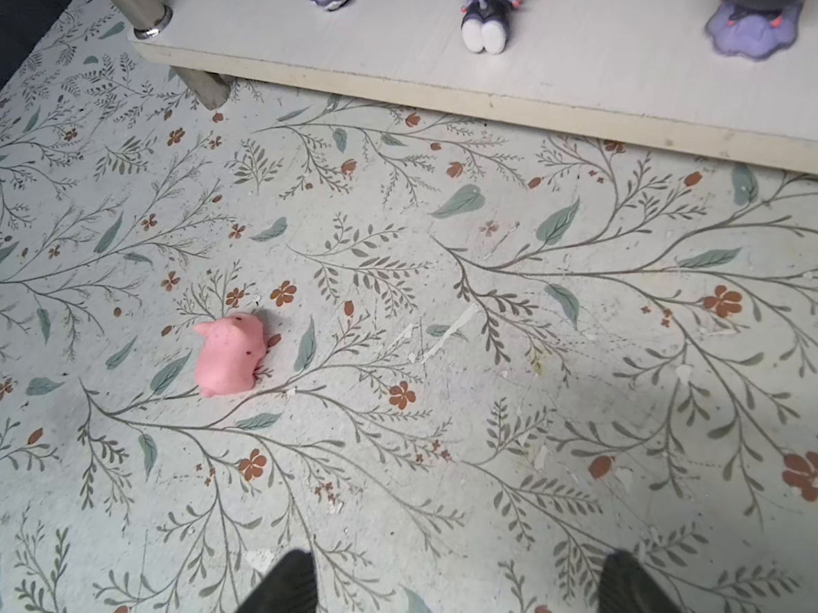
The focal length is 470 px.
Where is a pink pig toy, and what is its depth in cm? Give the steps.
Position in the image: (234, 335)
Opposite edges: (224, 318), (235, 393)
Apparent size = sqrt((235 - 224)^2 + (393 - 318)^2) = 76 px
True size ≈ 3.9 cm
Depth = focal length * true size / apparent size = 470 * 3.9 / 76 = 24.1 cm
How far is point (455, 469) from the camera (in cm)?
22.2
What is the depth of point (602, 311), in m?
0.234
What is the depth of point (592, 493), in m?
0.203
